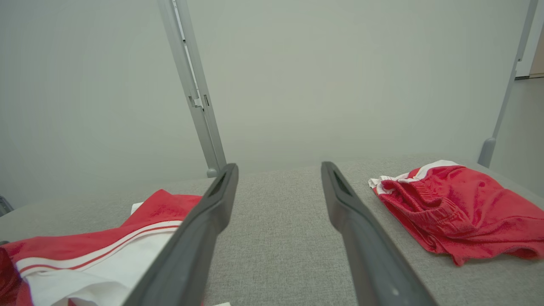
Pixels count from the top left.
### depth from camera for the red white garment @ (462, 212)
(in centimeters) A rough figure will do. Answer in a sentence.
The camera is 21cm from the red white garment @ (462, 212).

